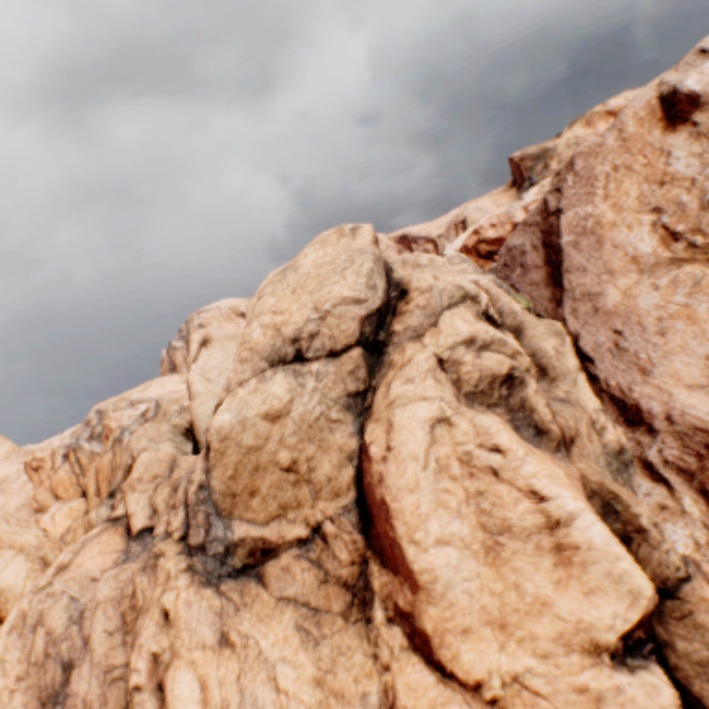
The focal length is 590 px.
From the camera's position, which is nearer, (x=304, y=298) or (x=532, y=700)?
(x=532, y=700)

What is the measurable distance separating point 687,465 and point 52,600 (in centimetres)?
803

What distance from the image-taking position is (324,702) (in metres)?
5.83

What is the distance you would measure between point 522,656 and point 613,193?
611 centimetres

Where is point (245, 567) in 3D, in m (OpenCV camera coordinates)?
(-1.42, 2.69, 7.64)

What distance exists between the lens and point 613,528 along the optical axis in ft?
21.4

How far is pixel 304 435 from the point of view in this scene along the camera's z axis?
7481mm

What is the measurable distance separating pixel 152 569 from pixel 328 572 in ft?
8.15

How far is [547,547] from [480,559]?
2.07 feet

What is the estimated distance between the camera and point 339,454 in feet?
24.0

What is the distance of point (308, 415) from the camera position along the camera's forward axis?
7.47 meters

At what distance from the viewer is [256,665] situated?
20.8 ft

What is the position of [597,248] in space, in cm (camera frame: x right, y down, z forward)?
(329, -147, 829)

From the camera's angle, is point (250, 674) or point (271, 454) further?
point (271, 454)

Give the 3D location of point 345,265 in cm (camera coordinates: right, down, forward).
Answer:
(-15, -119, 779)

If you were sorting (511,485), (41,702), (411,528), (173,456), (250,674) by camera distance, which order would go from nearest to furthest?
(511,485)
(411,528)
(250,674)
(41,702)
(173,456)

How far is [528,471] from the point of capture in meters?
5.40

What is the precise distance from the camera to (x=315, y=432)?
24.4 ft

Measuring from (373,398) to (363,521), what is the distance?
142 cm

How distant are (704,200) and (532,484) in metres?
4.69

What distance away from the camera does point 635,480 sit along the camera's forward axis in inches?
284

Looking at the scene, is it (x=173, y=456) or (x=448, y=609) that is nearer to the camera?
(x=448, y=609)

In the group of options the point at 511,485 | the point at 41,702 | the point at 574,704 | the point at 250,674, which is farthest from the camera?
the point at 41,702
